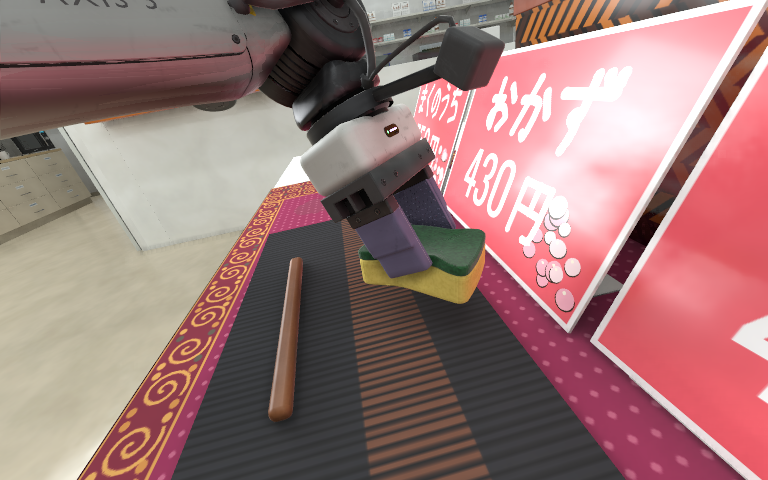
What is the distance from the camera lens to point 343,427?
0.196 meters

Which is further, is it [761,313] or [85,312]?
[85,312]

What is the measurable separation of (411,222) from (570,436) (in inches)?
7.34

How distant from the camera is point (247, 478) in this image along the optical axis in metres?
0.179

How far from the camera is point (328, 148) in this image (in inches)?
7.53

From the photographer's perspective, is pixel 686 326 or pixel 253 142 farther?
pixel 253 142

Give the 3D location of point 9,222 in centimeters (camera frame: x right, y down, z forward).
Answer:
(-448.3, -20.9, 358.7)

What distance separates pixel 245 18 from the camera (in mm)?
157

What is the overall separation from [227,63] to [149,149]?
8.728 ft

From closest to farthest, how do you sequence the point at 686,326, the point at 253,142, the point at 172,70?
the point at 172,70 < the point at 686,326 < the point at 253,142

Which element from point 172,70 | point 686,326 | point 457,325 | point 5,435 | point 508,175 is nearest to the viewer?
point 172,70

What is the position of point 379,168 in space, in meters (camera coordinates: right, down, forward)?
(-0.003, -0.047, 0.195)

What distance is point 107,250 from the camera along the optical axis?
2680 millimetres

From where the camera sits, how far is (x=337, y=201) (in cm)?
21.1

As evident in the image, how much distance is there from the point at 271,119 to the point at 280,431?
93.19 inches

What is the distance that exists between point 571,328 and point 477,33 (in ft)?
0.693

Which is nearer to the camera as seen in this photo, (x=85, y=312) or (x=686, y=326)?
(x=686, y=326)

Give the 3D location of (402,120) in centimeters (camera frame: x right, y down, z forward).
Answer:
(1.4, -9.3, 23.2)

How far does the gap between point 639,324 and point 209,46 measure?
291mm

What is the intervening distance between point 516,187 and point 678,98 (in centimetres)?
14.3

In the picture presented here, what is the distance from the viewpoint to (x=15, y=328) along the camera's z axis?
176.5 centimetres

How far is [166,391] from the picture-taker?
0.828 ft

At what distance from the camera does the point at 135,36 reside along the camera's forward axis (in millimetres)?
123
